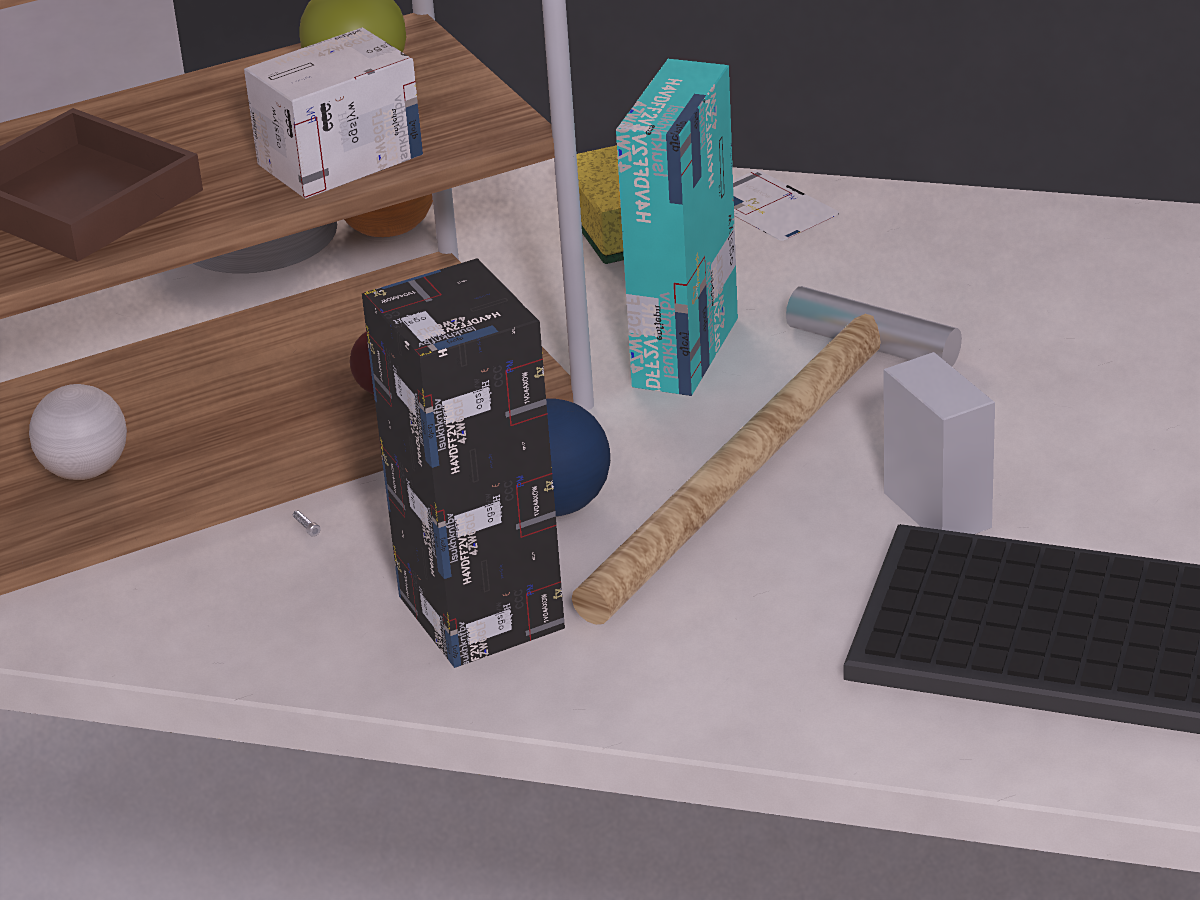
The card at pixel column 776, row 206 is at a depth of 1.91 m.
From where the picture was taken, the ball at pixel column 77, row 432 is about 1.63 m away.
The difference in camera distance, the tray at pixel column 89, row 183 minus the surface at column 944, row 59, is -0.52 m.
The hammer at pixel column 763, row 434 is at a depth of 1.64 m.
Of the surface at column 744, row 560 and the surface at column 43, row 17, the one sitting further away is the surface at column 43, row 17.
